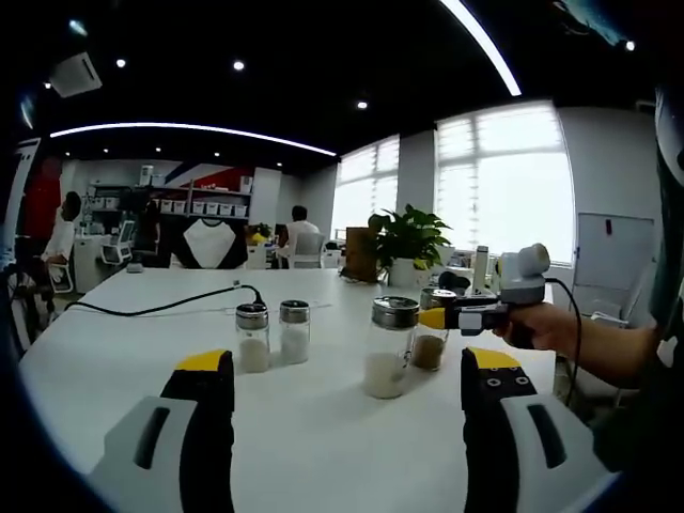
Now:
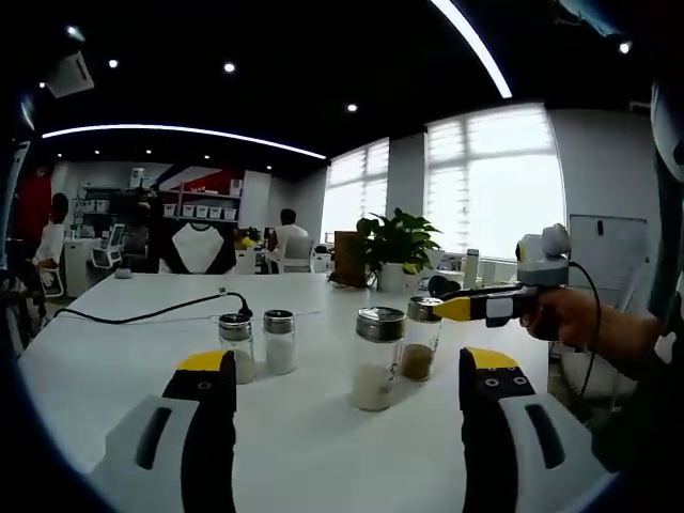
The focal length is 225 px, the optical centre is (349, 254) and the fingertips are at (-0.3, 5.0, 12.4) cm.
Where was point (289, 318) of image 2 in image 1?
[305, 308]
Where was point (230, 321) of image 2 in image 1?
[248, 310]
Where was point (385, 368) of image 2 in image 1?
[398, 355]
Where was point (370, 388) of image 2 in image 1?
[383, 376]
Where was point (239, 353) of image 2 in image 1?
[255, 342]
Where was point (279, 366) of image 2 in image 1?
[293, 355]
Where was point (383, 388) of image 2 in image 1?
[396, 375]
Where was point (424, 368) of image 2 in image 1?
[435, 358]
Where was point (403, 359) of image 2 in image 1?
[415, 349]
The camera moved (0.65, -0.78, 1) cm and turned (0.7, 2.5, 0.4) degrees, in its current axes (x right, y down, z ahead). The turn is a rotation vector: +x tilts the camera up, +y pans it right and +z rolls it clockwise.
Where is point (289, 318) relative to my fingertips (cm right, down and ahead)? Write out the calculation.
Match in image 1: (305, 308)
Lens distortion: small
Without the rotation = (305, 308) rotated by (-0.7, -2.5, -0.4) degrees = (295, 312)
Parallax in x = 295 - 289 = 6 px, too small to triangulate
Depth ≈ 28.9 cm
Right of the camera ≈ -8.2 cm
Down from the camera ≈ 8.7 cm
From the fingertips = (right, down, depth) - fingertips = (-8.2, 8.7, 28.9) - (-0.3, 5.0, 12.4) = (-7.9, 3.7, 16.5) cm
If I closed now, would that point be between the fingertips? no
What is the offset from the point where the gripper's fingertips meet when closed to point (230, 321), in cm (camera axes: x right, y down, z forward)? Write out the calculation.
Match in image 1: (248, 310)
Lens distortion: too large to triangulate
Depth ≈ 24.1 cm
Right of the camera ≈ -14.7 cm
Down from the camera ≈ 8.3 cm
From the fingertips = (right, down, depth) - fingertips = (-14.7, 8.3, 24.1) - (-0.3, 5.0, 12.4) = (-14.4, 3.3, 11.7) cm
If I closed now, would that point be between the fingertips? no
